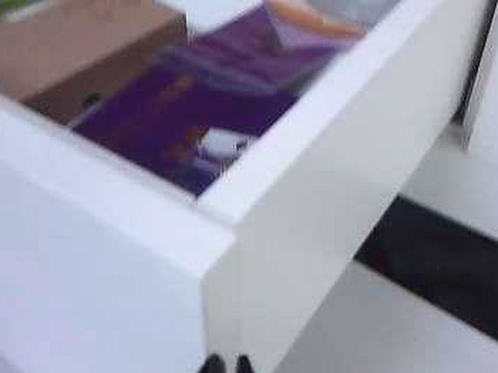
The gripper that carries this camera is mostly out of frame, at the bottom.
Q: Looking down the gripper's axis, how far ahead of the tips is the drawer at pixel x=101, y=276?
A: 93 millimetres.
Q: The drawer at pixel x=101, y=276 sits on which side of the fingers, left or right?
A: Left.
